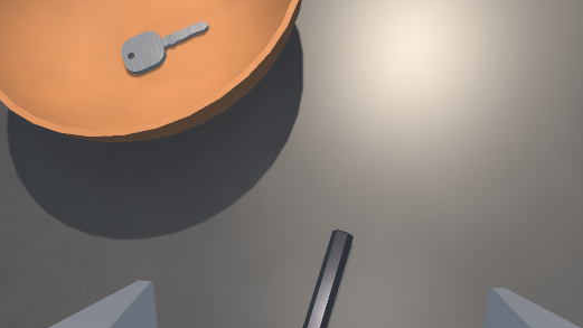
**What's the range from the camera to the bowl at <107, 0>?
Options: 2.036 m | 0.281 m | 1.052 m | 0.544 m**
0.281 m

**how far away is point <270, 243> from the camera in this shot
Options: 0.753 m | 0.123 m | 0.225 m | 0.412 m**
0.225 m

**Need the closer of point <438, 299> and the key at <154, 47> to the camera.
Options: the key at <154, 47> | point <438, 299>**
point <438, 299>

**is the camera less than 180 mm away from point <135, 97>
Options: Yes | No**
No

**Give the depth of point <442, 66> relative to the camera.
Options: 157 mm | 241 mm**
241 mm

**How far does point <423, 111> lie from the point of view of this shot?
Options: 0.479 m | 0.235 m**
0.235 m

